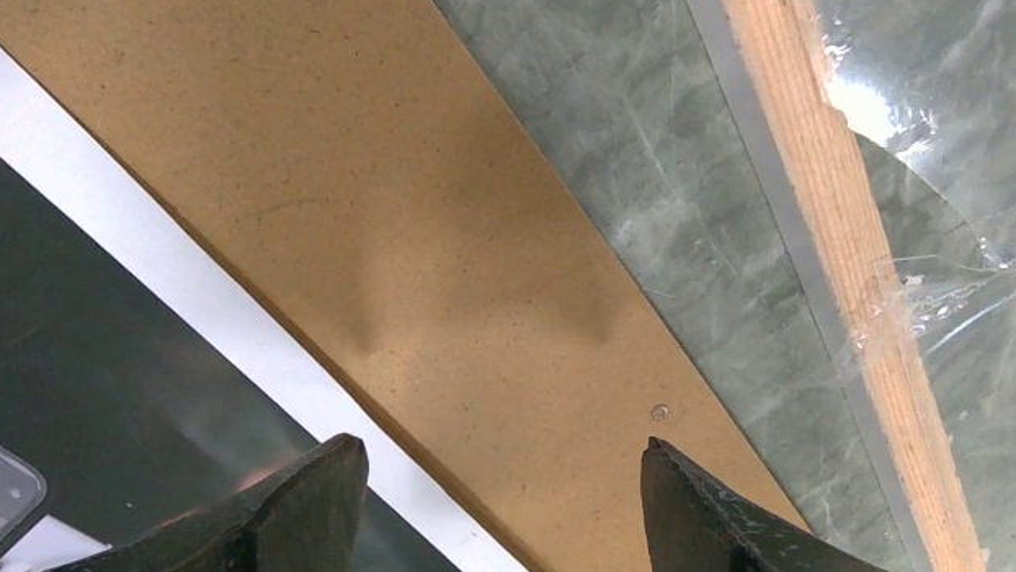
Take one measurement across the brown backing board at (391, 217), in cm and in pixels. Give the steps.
Actual size ~ 6.9 cm
Edge pixels: (286, 324), (504, 105)
Size in the image = sqrt((504 - 286)**2 + (324 - 105)**2) = 309 px
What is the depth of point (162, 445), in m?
0.173
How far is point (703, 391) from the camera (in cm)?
19.0
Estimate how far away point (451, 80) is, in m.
0.141
